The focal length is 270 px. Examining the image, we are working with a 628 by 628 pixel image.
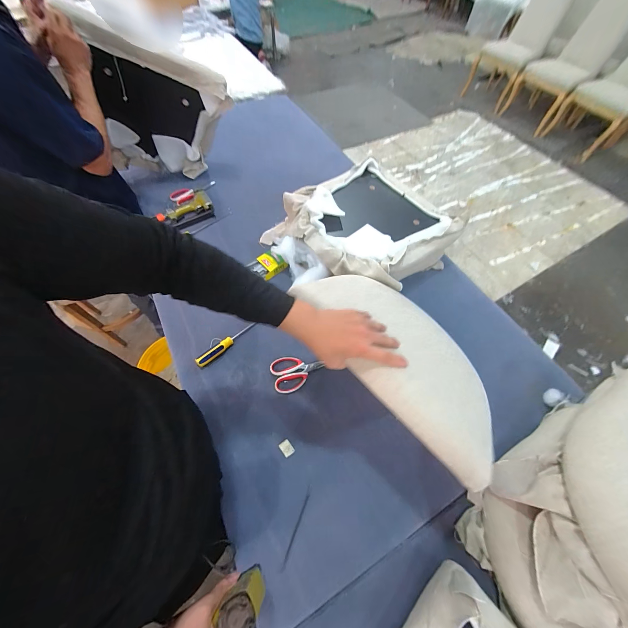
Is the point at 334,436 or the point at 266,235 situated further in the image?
the point at 266,235

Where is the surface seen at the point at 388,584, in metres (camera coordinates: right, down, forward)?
(0.150, 0.542, 0.545)

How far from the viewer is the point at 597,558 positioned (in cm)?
44.2

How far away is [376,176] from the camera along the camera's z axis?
3.413ft

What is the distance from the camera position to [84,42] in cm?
74.5

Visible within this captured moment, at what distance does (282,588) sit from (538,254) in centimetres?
257.7

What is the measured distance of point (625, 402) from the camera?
0.561m

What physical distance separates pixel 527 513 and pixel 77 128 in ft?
4.352

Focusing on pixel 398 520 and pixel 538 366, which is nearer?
pixel 398 520

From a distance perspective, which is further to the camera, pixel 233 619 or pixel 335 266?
pixel 335 266

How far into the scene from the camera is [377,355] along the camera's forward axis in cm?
45.4

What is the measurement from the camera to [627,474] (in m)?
0.447

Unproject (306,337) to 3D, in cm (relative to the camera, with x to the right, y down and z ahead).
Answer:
(-1.2, 3.8, 43.3)

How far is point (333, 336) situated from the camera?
1.438 feet

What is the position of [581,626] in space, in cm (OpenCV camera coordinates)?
(43.5, 50.7, 44.2)

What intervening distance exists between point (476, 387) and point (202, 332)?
730 millimetres

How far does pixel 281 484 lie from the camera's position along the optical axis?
2.089 feet

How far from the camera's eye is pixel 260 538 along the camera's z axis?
57.9 centimetres

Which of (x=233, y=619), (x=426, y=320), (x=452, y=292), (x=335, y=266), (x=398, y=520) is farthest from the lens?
(x=452, y=292)

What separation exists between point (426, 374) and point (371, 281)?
1.051 ft

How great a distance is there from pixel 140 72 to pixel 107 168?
0.398m

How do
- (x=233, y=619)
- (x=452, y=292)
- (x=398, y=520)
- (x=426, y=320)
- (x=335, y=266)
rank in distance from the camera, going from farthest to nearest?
(x=452, y=292), (x=335, y=266), (x=426, y=320), (x=398, y=520), (x=233, y=619)

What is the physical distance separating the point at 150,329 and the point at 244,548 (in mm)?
1478
